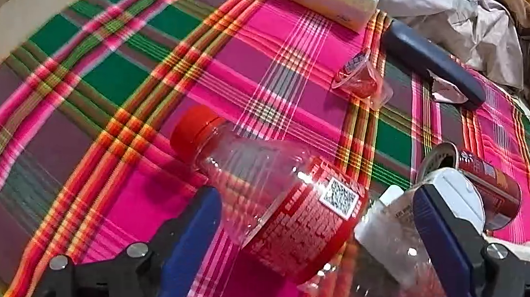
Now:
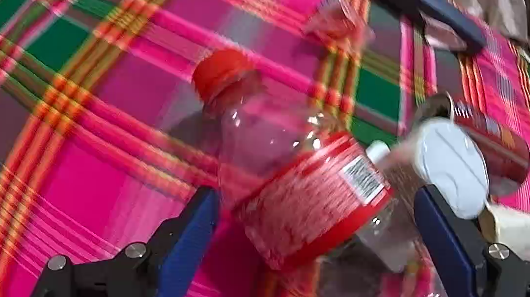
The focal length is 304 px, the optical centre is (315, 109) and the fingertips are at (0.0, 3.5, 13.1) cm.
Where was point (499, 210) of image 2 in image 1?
[494, 240]
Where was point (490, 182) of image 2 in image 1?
[486, 217]
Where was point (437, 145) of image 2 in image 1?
[442, 185]
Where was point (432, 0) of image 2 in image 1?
[438, 59]
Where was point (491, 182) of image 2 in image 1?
[487, 217]
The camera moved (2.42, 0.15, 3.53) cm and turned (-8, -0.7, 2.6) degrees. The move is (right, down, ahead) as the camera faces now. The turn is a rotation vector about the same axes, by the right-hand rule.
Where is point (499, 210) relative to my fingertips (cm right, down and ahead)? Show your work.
Match in image 1: (494, 240)
Lens distortion: too large to triangulate
Depth by eye ~ 16.3 cm
Right of the camera ~ 12.0 cm
Down from the camera ~ 6.5 cm
Offset = (right, down, depth) - fingertips = (12.0, 6.5, 16.3) - (0.0, 3.5, 13.1) = (12.0, 3.0, 3.2) cm
Is that point where the fingertips would close? no
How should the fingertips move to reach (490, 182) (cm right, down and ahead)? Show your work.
Match in image 1: (486, 217)
Lens distortion: too large to triangulate
Depth by eye ~ 16.9 cm
Right of the camera ~ 11.3 cm
Down from the camera ~ 4.7 cm
Offset = (right, down, depth) - fingertips = (11.3, 4.7, 16.9) - (0.0, 3.5, 13.1) = (11.3, 1.2, 3.8) cm
Is that point where the fingertips would close? no
